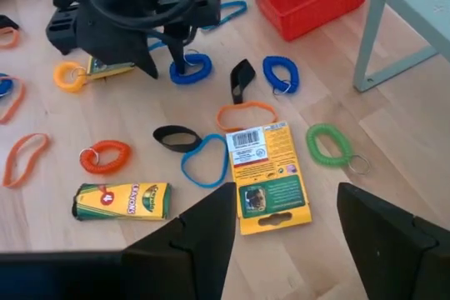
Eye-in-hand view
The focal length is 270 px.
Prompt: Along the tool's pointing axis, how far past the tip is the green coil located at (327, 129)? No need to be exact.
Response: ~19 cm

Prompt: Please estimate the fingertips' distance from the yellow-and-green crayon box located at (136, 200). No need to be exact.
Response: ~23 cm

Prompt: in gripper-cam coordinates, is the barcode-up box located at (272, 202) an up move or a down move?
Response: Down

Prompt: gripper to the green coil located at (327, 129): go left or go right?
Response: Right

Prompt: To get my fingers lined up with the orange coil located at (102, 146), which way and how far do I move sideways? No need to be exact.
Response: 21 cm left

Prompt: how far do I still have to push forward to be even with the orange coil located at (102, 146)
No need to be exact.
Response: ~21 cm

